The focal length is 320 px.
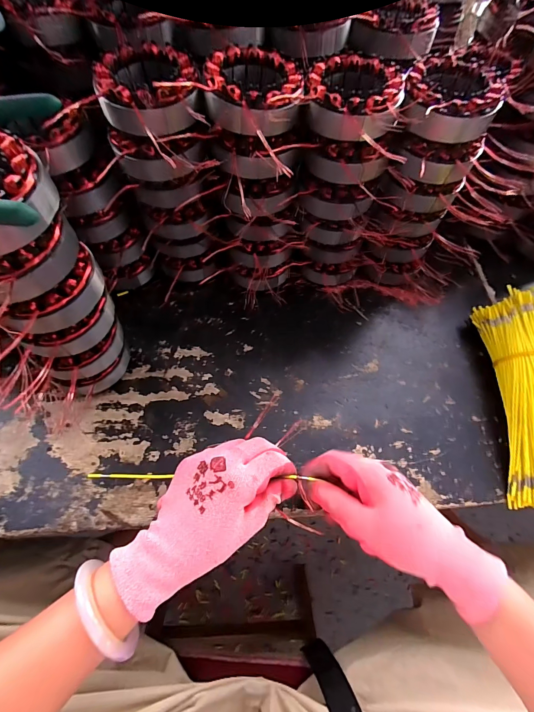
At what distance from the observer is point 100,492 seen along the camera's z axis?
319 mm

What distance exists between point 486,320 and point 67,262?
0.46 metres

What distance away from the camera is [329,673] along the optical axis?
1.205ft

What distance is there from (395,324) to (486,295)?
0.506 feet

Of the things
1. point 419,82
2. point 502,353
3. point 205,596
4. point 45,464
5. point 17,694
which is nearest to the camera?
point 17,694

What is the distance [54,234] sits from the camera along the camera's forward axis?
22.4cm

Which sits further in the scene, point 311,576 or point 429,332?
point 311,576

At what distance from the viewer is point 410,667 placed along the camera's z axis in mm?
366

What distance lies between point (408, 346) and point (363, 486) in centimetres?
23.0

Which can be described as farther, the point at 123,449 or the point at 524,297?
the point at 524,297

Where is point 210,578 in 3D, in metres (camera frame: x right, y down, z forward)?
(-0.138, 0.543, 0.775)

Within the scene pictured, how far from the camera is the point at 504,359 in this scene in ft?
1.25

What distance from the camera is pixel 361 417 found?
0.37 metres

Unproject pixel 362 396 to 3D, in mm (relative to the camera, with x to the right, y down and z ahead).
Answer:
(116, 50, 386)

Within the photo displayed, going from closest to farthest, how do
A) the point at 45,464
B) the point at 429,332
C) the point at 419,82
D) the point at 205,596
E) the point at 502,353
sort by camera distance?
the point at 419,82, the point at 45,464, the point at 502,353, the point at 429,332, the point at 205,596

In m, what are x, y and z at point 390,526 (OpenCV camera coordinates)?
(0.093, 0.128, 0.239)

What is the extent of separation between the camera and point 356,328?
433 mm

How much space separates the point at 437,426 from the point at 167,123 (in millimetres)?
414

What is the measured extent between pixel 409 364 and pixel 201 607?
0.74 metres

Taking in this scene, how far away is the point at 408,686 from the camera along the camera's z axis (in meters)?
0.36

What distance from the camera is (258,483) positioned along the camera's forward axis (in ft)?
0.81

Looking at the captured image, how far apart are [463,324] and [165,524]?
17.27 inches

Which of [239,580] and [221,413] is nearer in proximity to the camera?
[221,413]
